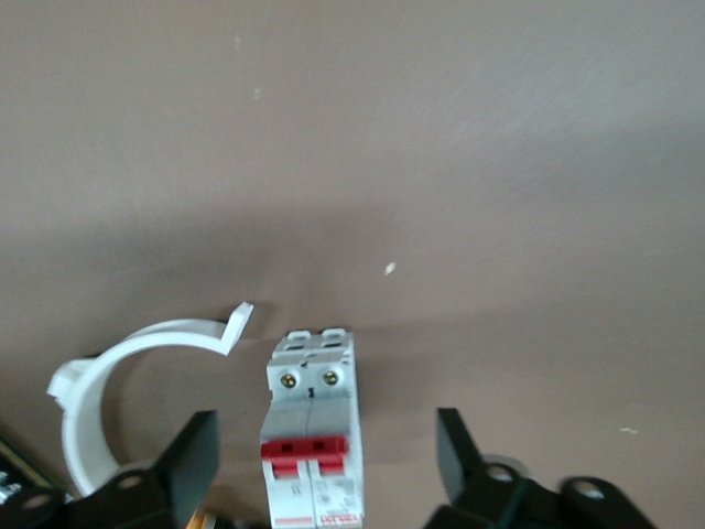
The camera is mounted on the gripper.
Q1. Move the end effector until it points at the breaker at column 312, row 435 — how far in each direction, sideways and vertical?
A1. 0.2 inches to the left, 0.1 inches down

